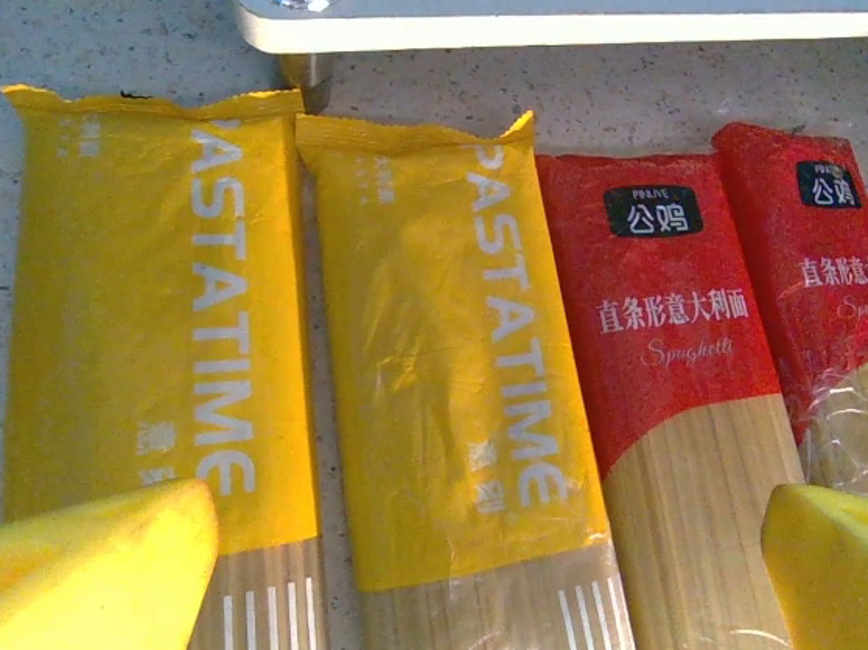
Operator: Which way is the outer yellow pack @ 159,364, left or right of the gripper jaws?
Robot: left
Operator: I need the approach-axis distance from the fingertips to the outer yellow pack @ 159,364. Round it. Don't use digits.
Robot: seven centimetres
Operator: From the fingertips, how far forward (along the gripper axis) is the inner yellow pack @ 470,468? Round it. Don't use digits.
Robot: eight centimetres
